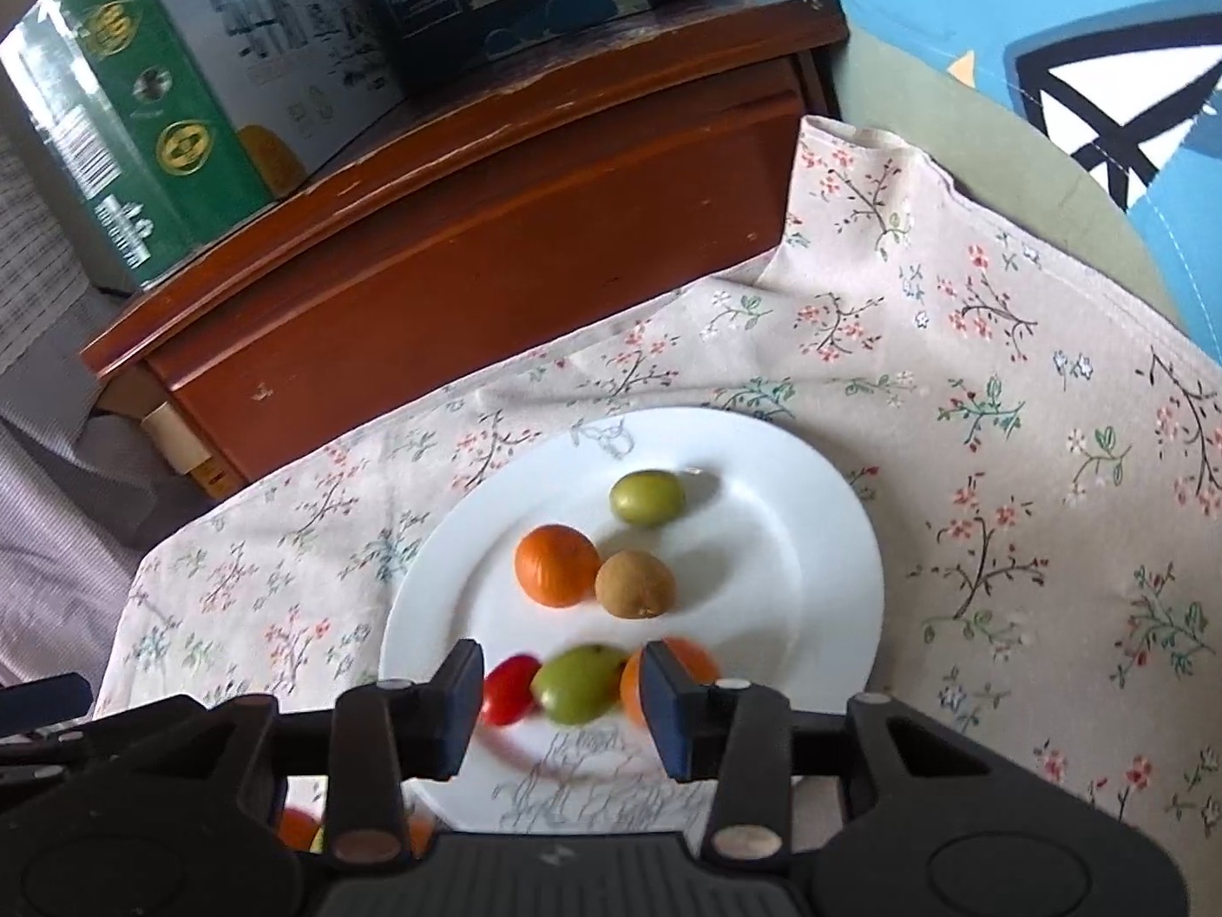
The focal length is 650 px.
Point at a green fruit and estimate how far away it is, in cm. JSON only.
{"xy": [576, 683], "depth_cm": 21.0}
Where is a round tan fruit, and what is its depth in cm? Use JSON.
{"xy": [636, 584], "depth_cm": 22.7}
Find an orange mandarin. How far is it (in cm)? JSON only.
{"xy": [555, 567], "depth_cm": 25.0}
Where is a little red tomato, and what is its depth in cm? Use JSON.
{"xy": [509, 687], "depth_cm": 22.7}
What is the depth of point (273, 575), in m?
0.367
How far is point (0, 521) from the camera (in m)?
0.453
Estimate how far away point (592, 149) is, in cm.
30.0
